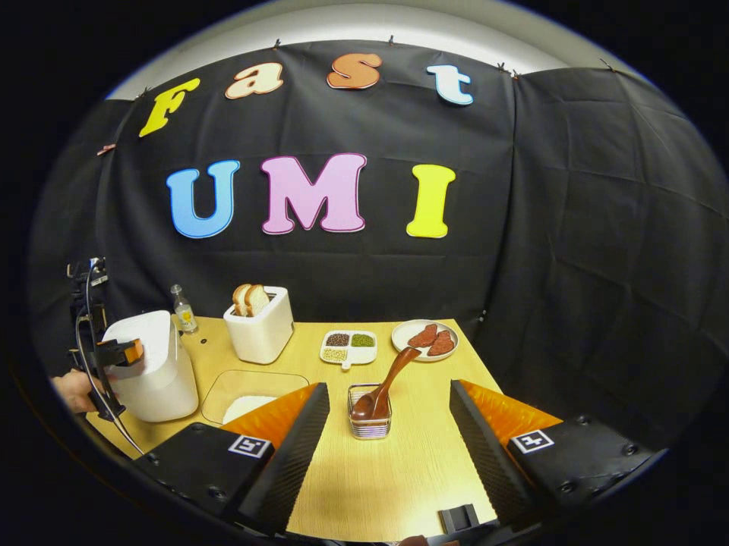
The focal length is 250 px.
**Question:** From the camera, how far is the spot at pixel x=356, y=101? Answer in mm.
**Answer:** Approx. 679 mm

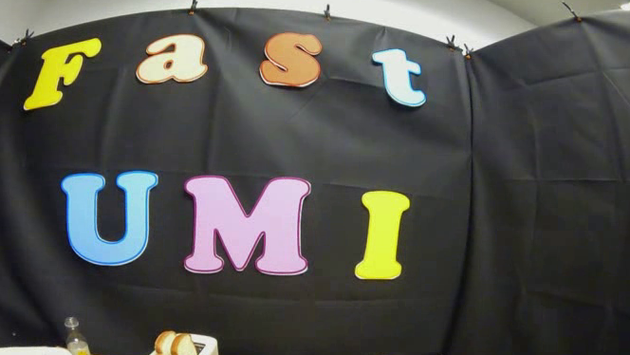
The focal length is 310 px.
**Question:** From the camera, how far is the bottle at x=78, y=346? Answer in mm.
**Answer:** Approx. 489 mm

